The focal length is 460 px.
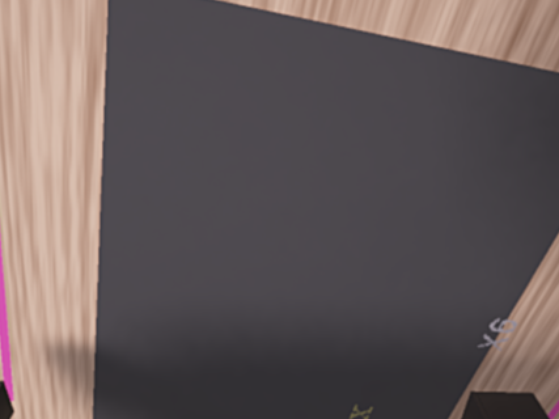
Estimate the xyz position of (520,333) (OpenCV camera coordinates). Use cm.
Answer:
(6.6, 3.4, 12.8)

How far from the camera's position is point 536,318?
12.6 cm

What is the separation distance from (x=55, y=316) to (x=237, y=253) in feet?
0.176

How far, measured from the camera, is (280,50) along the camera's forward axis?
9.1 cm

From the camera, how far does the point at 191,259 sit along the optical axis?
0.369ft

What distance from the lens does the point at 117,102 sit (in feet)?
0.308

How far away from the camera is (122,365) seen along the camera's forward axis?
12.8 centimetres

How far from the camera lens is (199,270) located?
0.375 feet

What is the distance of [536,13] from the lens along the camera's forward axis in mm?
90

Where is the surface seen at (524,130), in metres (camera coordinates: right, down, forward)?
(0.052, -0.017, 0.101)

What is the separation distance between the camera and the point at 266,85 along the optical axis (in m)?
0.094

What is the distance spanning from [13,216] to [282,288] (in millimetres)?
68

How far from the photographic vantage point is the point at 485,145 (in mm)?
102

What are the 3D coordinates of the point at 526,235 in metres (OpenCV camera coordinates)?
(0.059, 0.006, 0.113)
